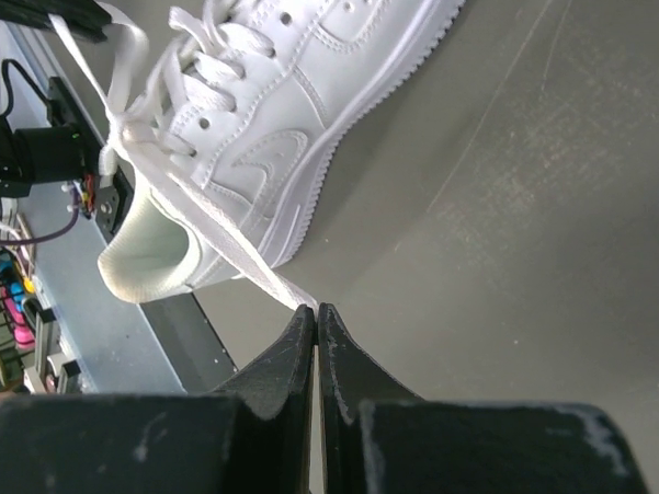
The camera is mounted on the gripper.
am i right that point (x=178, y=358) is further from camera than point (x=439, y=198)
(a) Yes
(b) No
a
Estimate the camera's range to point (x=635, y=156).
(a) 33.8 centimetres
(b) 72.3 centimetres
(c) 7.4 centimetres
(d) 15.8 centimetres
d
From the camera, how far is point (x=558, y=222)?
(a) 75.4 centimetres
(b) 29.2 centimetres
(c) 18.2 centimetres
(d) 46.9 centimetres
c
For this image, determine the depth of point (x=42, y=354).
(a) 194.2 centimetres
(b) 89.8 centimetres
b
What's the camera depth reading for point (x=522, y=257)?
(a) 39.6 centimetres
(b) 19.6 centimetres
b
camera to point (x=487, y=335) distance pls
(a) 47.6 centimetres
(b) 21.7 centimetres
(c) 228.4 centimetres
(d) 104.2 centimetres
b
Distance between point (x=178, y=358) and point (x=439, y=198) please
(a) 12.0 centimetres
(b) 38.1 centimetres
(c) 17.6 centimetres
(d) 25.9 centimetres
b
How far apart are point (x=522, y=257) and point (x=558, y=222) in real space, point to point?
2.3 centimetres
